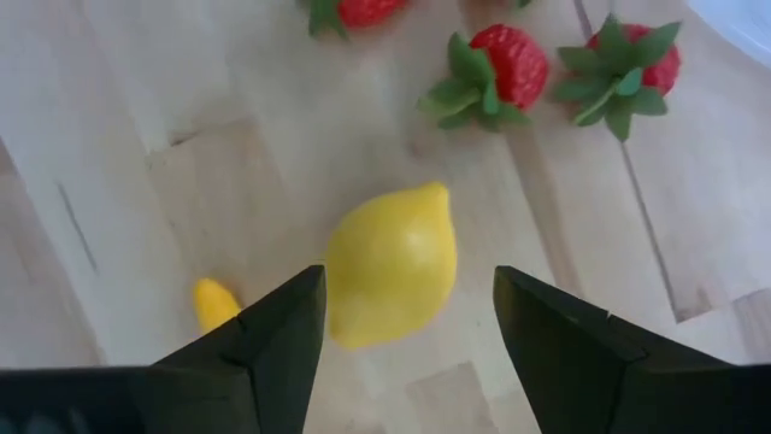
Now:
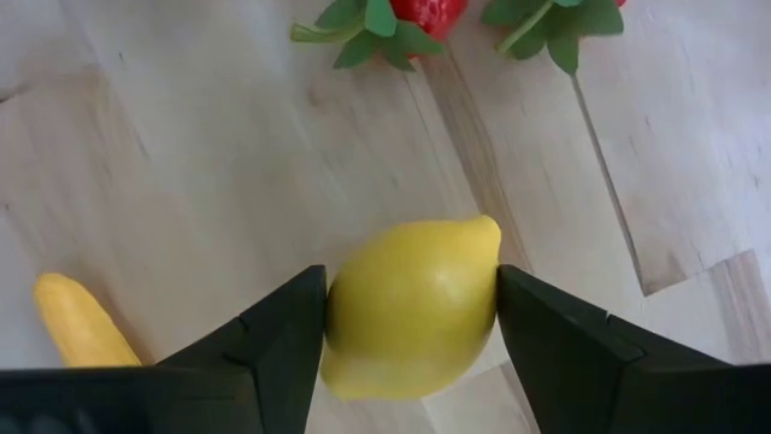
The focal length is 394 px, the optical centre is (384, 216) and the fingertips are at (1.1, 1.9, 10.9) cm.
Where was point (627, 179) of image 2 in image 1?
[664, 223]
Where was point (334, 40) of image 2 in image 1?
[446, 111]
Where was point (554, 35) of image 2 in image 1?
[611, 111]
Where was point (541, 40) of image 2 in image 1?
[601, 114]
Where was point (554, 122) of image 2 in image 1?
[605, 179]
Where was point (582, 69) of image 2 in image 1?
[631, 139]
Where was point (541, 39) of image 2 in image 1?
[601, 113]
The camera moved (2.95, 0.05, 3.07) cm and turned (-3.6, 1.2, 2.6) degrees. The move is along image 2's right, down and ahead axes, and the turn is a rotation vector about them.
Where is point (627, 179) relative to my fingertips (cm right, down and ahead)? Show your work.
In image 1: (664, 223)
Lens distortion: small, but there's too little parallax to triangulate reliably
Depth ~ 13.1 cm
Right of the camera = (x - centre x) * depth / focal length = (627 - 384) * 13.1 / 394 = 8.1 cm
Down from the camera = (y - centre y) * depth / focal length = (179 - 216) * 13.1 / 394 = -1.2 cm
From the fingertips = (right, down, depth) - fingertips = (8.1, -1.2, 13.1) - (1.1, 1.9, 10.9) = (7.0, -3.1, 2.2) cm
Is that point where the fingertips would close? no
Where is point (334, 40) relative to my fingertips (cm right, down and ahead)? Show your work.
In image 1: (446, 111)
Lens distortion: small
Corrected for the turn = (446, 111) rotated by (3.6, -1.2, -2.6) degrees = (433, 82)
Parallax in x = 433 - 334 = 99 px
Pixels from centre = 433 - 384 = 49 px
Depth = (focal length * move right - pixels from centre * move ahead) / parallax = (394 * 2.95 - 49 * 3.07) / 99 = (1162.3 - 150.43) / 99 = 1011.87 / 99 = 10.2 cm
Right of the camera = (x - centre x) * depth / focal length = (334 - 384) * 10.2 / 394 = -1.3 cm
Down from the camera = (y - centre y) * depth / focal length = (40 - 216) * 10.2 / 394 = -4.6 cm
From the fingertips = (right, down, depth) - fingertips = (-1.3, -4.6, 10.2) - (1.1, 1.9, 10.9) = (-2.4, -6.5, -0.7) cm
Is that point where the fingertips would close? no
